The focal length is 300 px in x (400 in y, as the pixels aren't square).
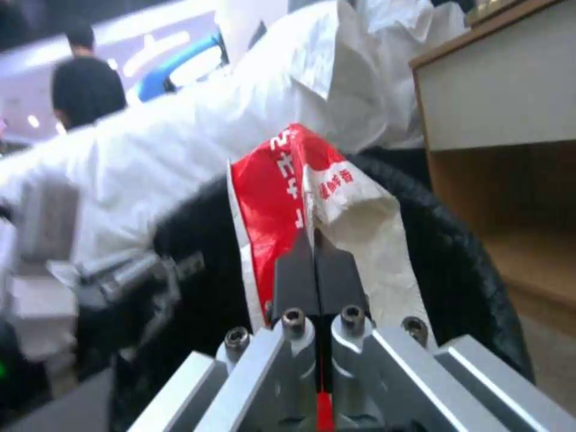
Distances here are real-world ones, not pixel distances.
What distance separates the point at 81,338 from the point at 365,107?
2.005 ft

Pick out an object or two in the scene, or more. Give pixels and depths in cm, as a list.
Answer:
- packet [281, 204]: 16.1 cm

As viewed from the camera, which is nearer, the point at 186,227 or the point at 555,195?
the point at 186,227

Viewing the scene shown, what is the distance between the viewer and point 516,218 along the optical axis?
2.321 ft

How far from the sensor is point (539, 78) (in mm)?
429

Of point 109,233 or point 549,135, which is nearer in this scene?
point 549,135

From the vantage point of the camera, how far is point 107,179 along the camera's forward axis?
0.58 metres

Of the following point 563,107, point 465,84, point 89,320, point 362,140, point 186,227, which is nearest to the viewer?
point 89,320

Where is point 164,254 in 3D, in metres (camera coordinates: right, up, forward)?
(-0.110, -0.029, 0.264)

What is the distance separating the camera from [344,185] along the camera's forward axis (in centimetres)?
14.9

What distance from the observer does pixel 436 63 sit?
0.58 m

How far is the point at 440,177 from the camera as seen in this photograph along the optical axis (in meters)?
0.74

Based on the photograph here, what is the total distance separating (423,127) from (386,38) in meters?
0.24

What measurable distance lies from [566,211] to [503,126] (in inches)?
11.65

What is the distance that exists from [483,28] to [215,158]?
1.677ft

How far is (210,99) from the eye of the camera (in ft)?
2.10

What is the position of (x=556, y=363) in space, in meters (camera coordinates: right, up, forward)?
(0.431, -0.182, 0.468)

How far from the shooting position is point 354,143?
0.69 m
